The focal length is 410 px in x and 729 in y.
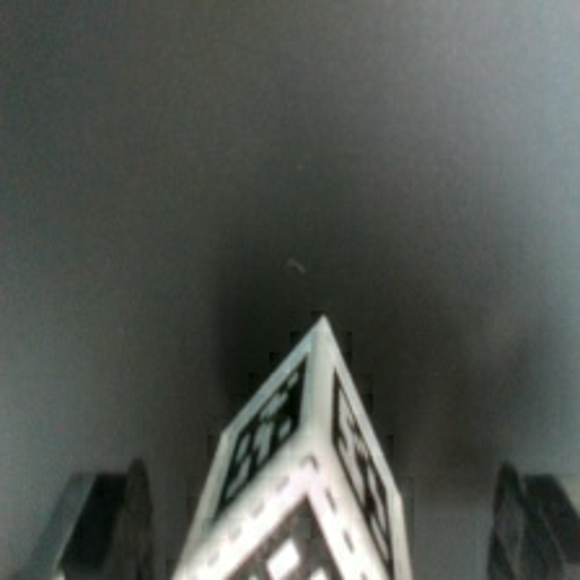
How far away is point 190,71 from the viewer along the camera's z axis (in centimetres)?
8.6

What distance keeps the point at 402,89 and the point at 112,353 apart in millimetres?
74

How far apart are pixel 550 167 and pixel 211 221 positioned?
7.0cm

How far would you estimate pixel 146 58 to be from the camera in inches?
3.40

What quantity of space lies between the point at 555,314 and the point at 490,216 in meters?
0.02

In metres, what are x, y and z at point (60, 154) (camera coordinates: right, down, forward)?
(-0.052, -0.016, 0.091)

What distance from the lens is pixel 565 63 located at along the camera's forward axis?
7.8cm

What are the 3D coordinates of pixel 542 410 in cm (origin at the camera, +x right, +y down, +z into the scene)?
(5.4, 1.5, 8.9)

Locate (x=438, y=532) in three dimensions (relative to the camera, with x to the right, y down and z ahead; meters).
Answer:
(0.034, 0.032, 0.096)

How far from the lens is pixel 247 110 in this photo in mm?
86

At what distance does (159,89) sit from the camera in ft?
0.28

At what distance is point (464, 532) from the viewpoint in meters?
0.10

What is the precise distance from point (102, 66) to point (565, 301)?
10.1cm

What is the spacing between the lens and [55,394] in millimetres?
101

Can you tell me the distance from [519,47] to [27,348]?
0.378 feet

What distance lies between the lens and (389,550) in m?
0.07

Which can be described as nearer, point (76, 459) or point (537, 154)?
point (537, 154)

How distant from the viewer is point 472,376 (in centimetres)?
8.9
